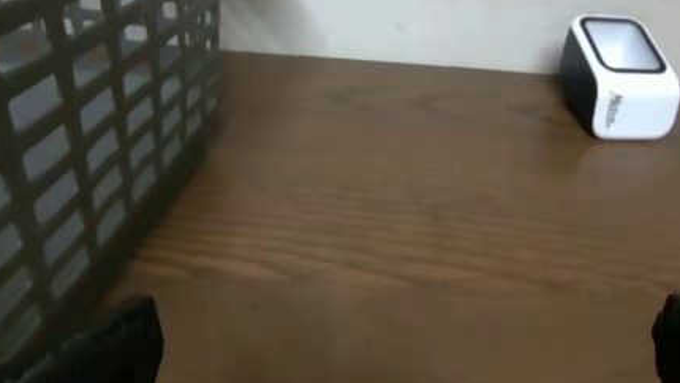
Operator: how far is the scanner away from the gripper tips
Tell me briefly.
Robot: Close to 17.0 in.
